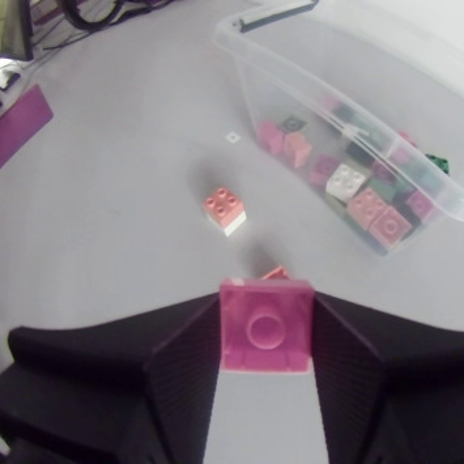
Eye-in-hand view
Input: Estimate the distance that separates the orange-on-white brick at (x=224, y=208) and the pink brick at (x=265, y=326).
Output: Around 22.1 cm
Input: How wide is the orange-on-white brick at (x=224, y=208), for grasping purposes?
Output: Around 4.6 cm
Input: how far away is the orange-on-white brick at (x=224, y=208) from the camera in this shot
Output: Around 30.6 cm
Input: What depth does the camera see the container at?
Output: Around 30.1 cm
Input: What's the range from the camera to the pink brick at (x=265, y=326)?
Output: Around 9.6 cm
